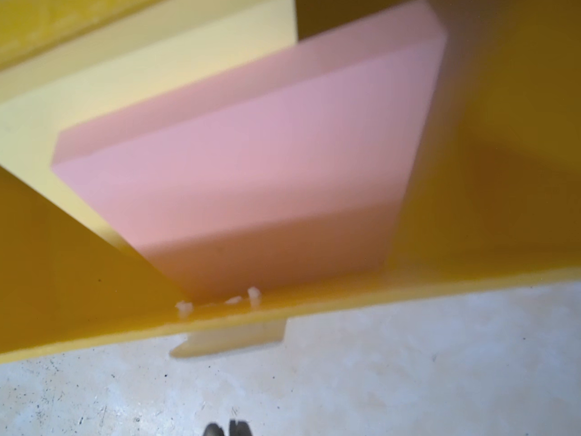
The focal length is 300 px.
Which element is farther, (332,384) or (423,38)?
(332,384)

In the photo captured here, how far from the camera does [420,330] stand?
196 mm

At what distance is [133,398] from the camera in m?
0.19

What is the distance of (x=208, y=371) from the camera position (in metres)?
0.20

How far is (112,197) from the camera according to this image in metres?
0.07

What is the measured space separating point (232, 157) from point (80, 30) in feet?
0.13

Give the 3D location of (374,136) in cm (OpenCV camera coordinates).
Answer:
(1.7, -1.6, 7.1)

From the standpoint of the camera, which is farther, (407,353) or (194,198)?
(407,353)

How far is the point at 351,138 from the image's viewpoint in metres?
0.07

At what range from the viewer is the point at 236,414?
0.19 meters

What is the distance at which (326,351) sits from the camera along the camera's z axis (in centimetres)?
19.5

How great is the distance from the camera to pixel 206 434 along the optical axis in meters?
0.08

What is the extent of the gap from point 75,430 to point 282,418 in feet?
0.53

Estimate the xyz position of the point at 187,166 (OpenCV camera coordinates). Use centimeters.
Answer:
(-2.3, -1.1, 6.6)

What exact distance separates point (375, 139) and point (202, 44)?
4.0 centimetres

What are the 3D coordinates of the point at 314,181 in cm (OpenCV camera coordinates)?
(0.5, -0.8, 7.8)

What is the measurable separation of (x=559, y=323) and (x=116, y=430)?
0.29 m

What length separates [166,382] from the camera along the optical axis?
195 mm

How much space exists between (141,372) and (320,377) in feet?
0.41

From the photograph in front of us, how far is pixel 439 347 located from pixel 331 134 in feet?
0.56
